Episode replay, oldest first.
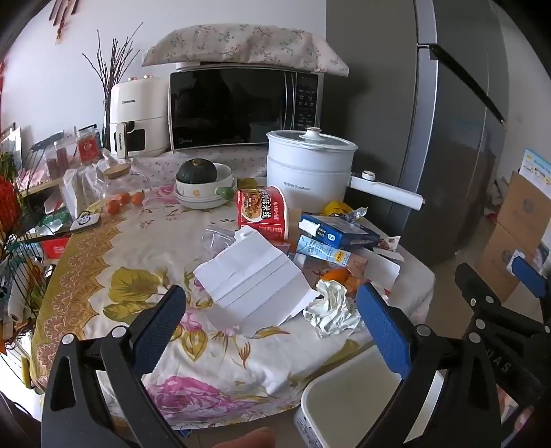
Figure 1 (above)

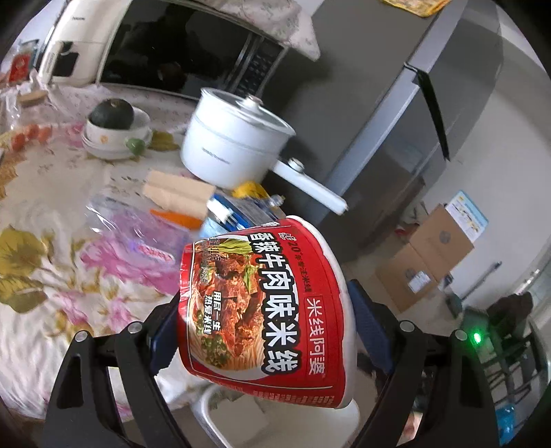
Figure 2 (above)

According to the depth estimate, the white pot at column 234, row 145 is 0.38 m from the camera.
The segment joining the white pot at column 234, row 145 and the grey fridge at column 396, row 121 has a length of 0.39 m.
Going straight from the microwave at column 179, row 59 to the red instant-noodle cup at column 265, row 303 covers 0.56 m.
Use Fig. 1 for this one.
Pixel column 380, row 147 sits 0.57 m from the camera.
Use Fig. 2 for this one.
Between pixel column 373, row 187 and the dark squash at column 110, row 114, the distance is 0.70 m.
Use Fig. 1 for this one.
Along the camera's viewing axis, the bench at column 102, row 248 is 0.36 m out.
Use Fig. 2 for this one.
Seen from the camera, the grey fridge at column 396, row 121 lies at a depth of 0.40 m.
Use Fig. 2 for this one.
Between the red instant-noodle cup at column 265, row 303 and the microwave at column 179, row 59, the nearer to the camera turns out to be the red instant-noodle cup.
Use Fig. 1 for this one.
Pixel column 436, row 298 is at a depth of 0.64 m.
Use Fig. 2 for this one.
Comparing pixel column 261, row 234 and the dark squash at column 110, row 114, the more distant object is the dark squash at column 110, row 114.
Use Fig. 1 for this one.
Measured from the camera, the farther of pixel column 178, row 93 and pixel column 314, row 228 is pixel column 178, row 93.
